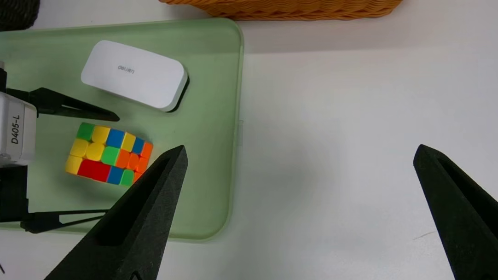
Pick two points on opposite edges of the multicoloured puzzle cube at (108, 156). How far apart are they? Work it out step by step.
True span: about 5.4 cm
Edges: (102, 181), (116, 129)
Span in the image = sqrt((116 - 102)^2 + (181 - 129)^2) = 54 px
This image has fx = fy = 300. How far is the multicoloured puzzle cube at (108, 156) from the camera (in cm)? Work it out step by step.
Distance = focal length * true span / span in the image = 300 * 5.4 / 54 = 30.0 cm
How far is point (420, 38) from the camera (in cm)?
33.4
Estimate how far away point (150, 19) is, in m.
0.396
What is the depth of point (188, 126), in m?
0.354
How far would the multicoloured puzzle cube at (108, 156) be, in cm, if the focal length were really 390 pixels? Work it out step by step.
Distance = focal length * true span / span in the image = 390 * 5.4 / 54 = 39.0 cm
